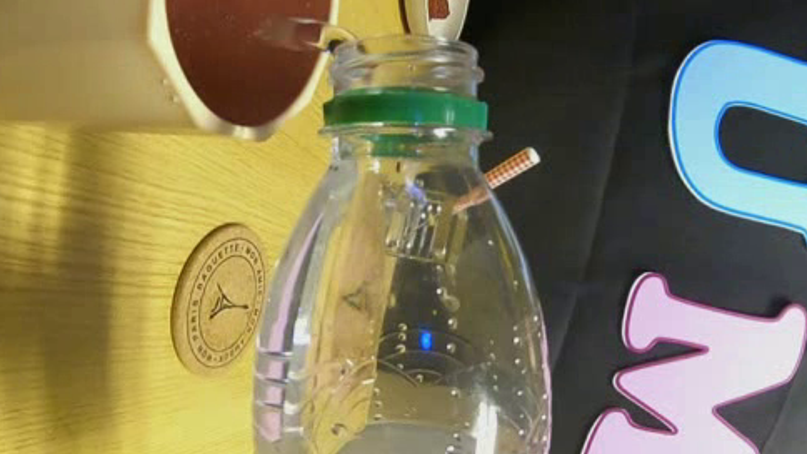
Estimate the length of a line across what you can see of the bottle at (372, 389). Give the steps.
True size ~ 5.5 cm
Edges: (254, 389), (549, 389)
Apparent size = 549 - 254 = 295 px
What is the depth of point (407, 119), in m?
0.090
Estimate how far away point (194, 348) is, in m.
0.278
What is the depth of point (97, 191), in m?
0.194
